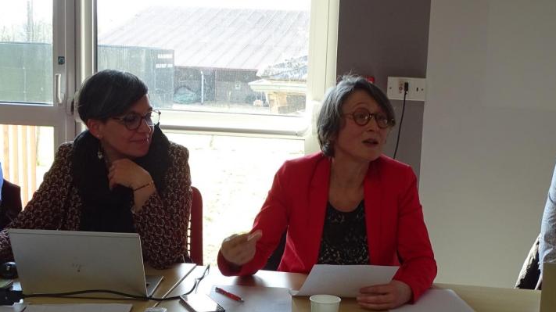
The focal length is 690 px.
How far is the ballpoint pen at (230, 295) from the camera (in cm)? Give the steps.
Opposite edges: (214, 289), (243, 301)
Physical span parallel to the image plane ≈ 8.0 cm
Span in the image = √((243 - 214)² + (301 - 289)²) = 31 px
Depth = focal length · physical span / span in the image = 690 · 8.0 / 31 = 178.1 cm
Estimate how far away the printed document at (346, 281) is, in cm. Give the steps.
Opposite edges: (294, 295), (398, 267)
Physical span parallel to the image plane ≈ 26.6 cm
Span in the image = √((398 - 294)² + (295 - 267)²) = 108 px
Depth = focal length · physical span / span in the image = 690 · 26.6 / 108 = 169.9 cm
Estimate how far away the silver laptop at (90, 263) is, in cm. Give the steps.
Opposite edges: (14, 262), (143, 263)
Physical span parallel to the image plane ≈ 31.4 cm
Span in the image = √((143 - 14)² + (263 - 262)²) = 129 px
Depth = focal length · physical span / span in the image = 690 · 31.4 / 129 = 168.0 cm
